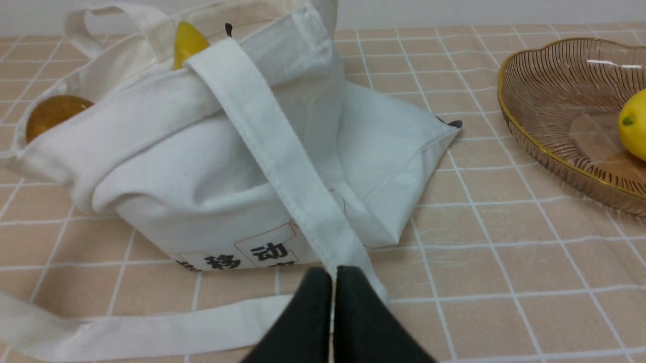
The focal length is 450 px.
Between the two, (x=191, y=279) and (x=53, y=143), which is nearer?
(x=53, y=143)

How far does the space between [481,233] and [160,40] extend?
10.46 inches

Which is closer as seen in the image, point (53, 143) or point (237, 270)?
point (53, 143)

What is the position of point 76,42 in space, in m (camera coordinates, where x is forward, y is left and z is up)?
(0.369, 0.200, 0.117)

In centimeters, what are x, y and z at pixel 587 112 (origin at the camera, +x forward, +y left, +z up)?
(40.2, -23.0, 6.5)

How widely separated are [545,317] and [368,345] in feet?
0.729

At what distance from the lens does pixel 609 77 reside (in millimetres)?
420

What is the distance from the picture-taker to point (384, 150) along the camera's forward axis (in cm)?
34.4

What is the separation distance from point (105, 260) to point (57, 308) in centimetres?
3.7

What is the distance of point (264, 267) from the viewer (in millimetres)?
281

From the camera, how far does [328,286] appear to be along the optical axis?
0.336ft

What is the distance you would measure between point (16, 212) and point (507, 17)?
519 millimetres

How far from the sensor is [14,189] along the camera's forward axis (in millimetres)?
330

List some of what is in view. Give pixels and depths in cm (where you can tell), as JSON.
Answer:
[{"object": "strap handle", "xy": [282, 152]}, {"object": "loose bag strap", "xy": [126, 327], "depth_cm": 24.9}]

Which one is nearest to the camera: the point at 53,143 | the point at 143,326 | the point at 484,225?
the point at 53,143

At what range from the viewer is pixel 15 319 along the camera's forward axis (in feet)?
0.740

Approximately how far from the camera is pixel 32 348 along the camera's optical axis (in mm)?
233

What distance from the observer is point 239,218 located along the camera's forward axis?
21.8 cm
